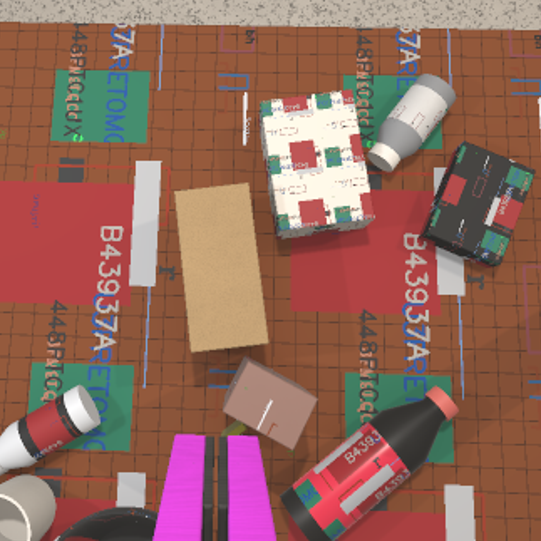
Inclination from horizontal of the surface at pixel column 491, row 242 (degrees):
0°
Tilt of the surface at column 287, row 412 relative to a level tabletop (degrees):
0°
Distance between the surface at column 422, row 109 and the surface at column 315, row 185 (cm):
13.6 centimetres
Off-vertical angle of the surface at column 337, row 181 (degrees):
90°
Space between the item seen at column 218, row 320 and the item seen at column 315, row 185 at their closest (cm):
2.4 centimetres
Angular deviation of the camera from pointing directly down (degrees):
7°
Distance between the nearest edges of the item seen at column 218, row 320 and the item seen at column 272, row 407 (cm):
1.0 centimetres
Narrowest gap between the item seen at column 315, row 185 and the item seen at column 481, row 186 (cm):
5.6 centimetres
